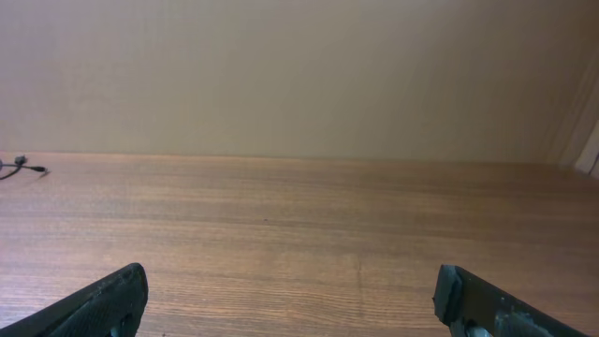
Roughly how much farther back than the spot at [344, 308] is the spot at [84, 172] in metres? Leave out the unit. 0.262
From this vantage point, how far off is the spot at [338, 153] in metres? Leave out the unit. 0.630
What's the range from the camera to the spot at [254, 36] in metres? Leave out the unit. 0.537
